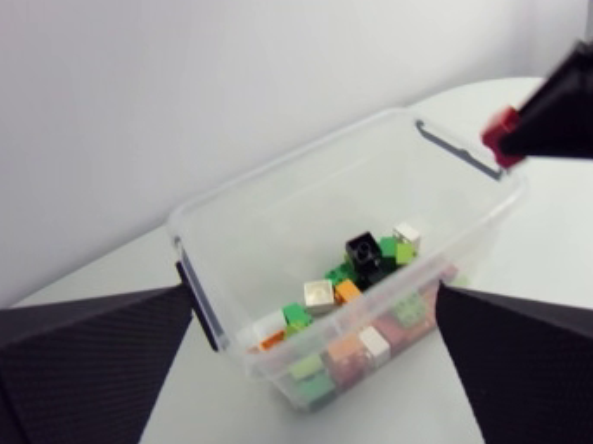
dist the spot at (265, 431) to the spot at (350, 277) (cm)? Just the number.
19.8
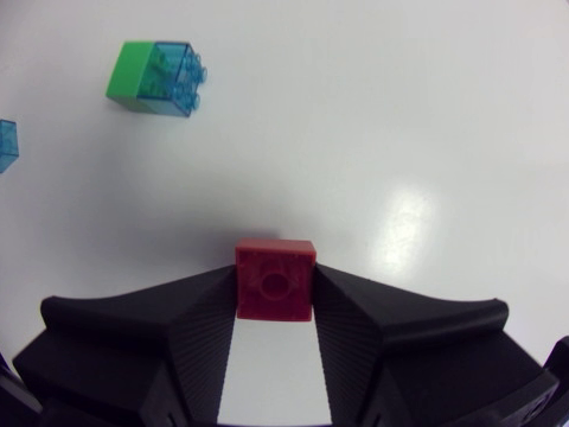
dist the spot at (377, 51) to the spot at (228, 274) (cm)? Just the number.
15.1
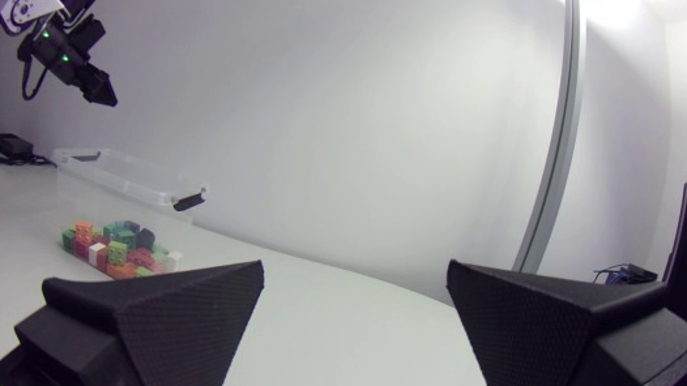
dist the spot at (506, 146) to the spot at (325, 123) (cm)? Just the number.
56.5
